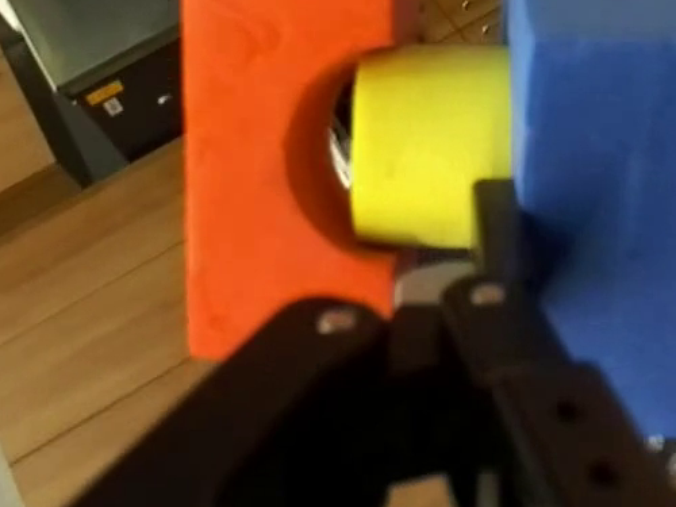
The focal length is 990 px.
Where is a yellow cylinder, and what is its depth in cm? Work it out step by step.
Pixel: (433, 142)
Edges: (429, 45), (429, 246)
Span in pixels = 246 - 45 = 201 px
Physical span ~ 3.5 cm
Distance = focal length * physical span / span in pixels = 990 * 3.5 / 201 = 17.2 cm
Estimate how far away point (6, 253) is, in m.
2.519
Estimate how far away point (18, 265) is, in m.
2.508
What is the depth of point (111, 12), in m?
2.543
